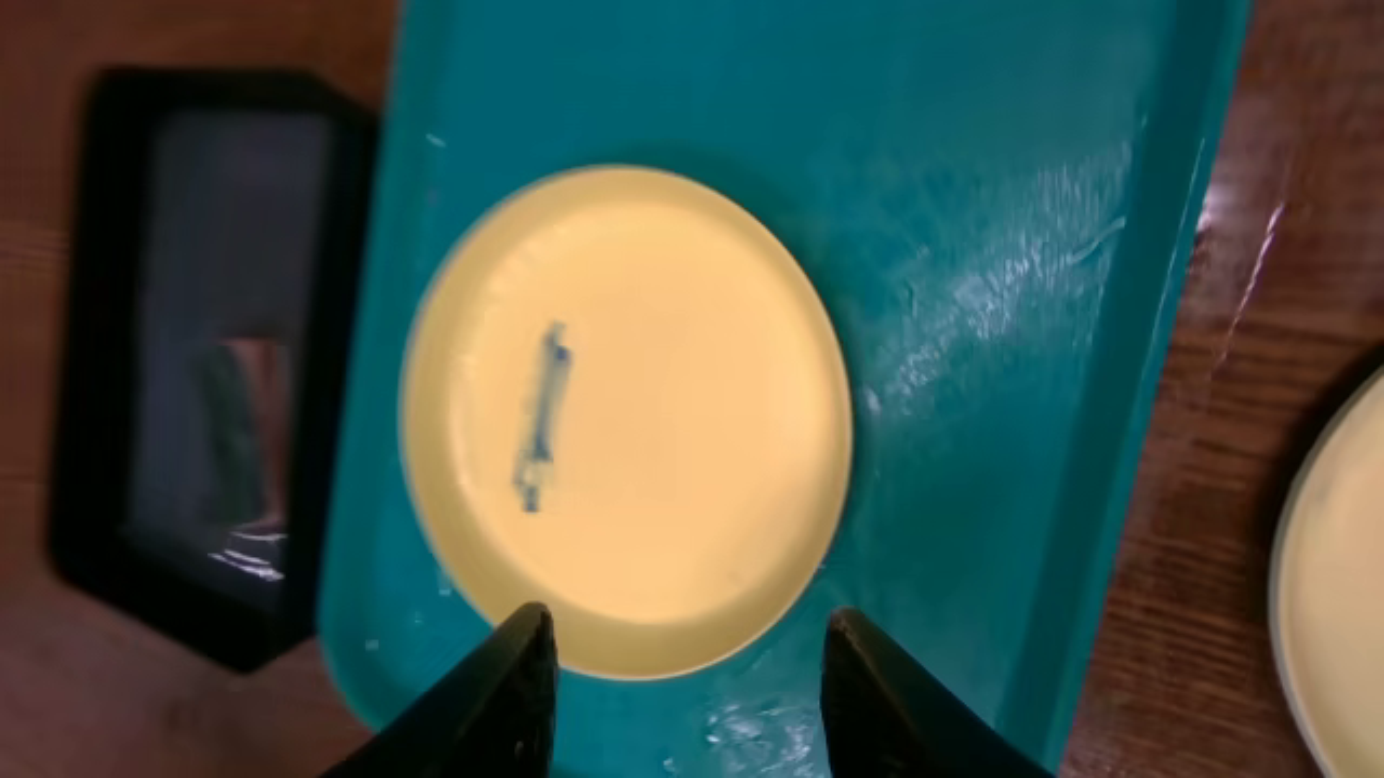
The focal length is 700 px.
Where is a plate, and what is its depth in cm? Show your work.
Position in the image: (628, 411)
Endpoints: (626, 167), (626, 679)
Span in the image = 679 - 167 = 512 px
True span ≈ 19.3 cm
Distance = focal length * true span / span in the image = 700 * 19.3 / 512 = 26.4 cm
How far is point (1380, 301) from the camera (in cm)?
18.5
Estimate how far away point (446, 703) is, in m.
0.066
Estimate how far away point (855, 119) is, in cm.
23.8
